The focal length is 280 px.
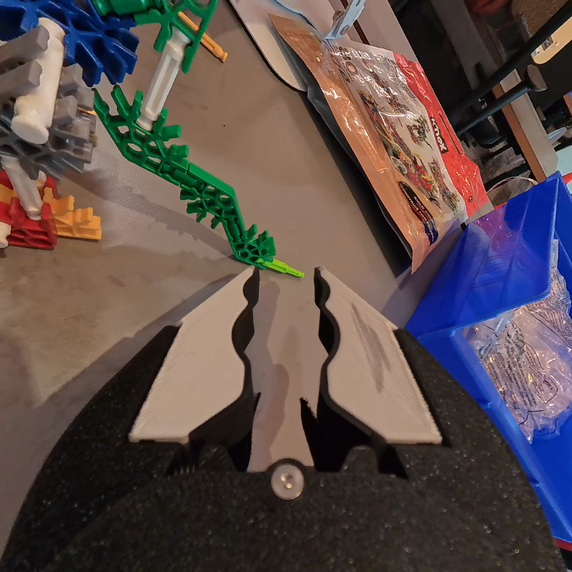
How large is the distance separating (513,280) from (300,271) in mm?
140

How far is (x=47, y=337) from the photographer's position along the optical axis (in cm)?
11.0

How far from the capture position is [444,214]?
1.067ft

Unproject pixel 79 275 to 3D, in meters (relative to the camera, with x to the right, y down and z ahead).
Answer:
(-0.087, -0.004, 0.122)

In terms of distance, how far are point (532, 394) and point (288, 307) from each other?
0.235 metres

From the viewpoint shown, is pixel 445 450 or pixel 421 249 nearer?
pixel 445 450

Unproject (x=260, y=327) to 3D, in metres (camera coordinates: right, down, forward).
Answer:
(-0.014, 0.025, 0.164)

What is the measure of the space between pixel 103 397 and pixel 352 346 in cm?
6.9

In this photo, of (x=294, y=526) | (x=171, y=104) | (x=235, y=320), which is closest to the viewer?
(x=294, y=526)

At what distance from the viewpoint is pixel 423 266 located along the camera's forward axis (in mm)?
297

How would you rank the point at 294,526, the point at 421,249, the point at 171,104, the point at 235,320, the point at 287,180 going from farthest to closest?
the point at 421,249 → the point at 287,180 → the point at 171,104 → the point at 235,320 → the point at 294,526

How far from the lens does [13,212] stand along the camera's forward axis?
96 millimetres

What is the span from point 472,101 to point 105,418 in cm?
141.9

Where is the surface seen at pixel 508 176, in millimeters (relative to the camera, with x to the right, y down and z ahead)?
(1216, -586, 1558)

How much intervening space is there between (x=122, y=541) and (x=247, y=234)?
5.05 inches

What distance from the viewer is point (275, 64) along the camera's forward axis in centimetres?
24.3

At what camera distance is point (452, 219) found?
34.2 cm

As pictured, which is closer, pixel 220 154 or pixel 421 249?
pixel 220 154

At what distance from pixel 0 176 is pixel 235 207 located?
0.267 feet

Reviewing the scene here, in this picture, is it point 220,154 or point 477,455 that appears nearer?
point 477,455

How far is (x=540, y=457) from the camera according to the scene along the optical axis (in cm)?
25.6

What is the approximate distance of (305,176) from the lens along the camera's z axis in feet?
0.750

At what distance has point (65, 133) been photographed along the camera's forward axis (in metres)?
0.074
